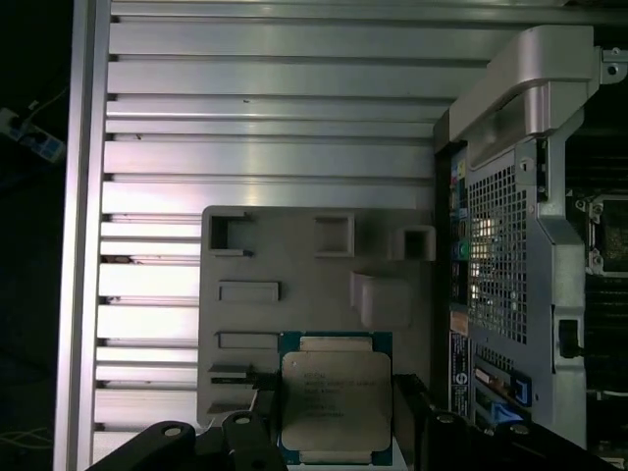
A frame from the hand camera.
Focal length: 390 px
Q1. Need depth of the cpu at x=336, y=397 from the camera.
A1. 14.6cm.

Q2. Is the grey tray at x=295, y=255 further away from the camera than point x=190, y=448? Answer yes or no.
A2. Yes.

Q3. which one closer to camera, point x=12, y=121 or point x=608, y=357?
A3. Point x=608, y=357.

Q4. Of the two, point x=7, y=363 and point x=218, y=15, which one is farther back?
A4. Point x=7, y=363.

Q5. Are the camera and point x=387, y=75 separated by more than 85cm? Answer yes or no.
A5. No.

